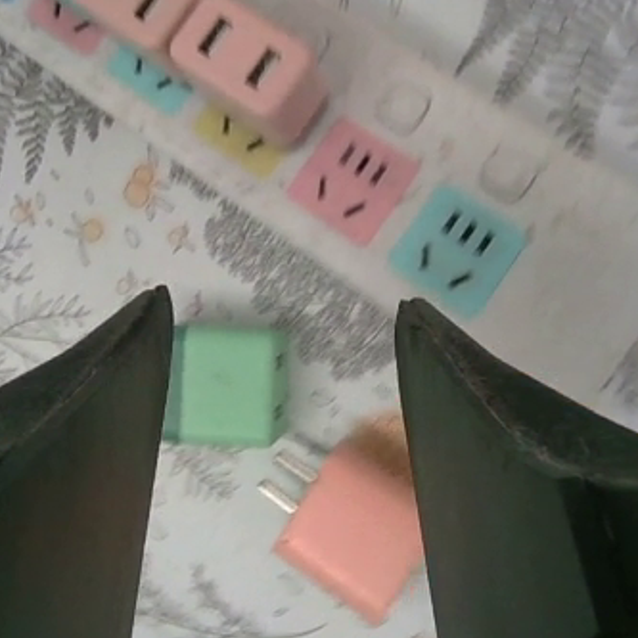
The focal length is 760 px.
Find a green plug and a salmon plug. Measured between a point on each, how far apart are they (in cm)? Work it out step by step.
Green plug: pixel (223, 380), depth ~ 25.9 cm
Salmon plug: pixel (351, 516), depth ~ 24.5 cm
Offset in the image plane ~ 6.0 cm
Depth offset = 25.9 - 24.5 = 1.4 cm
Total distance = sqrt(offset in the image plane**2 + depth offset**2) = sqrt(6.0**2 + 1.4**2) = 6.2 cm
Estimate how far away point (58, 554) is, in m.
0.078
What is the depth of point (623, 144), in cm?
26.9
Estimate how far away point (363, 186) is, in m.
0.255
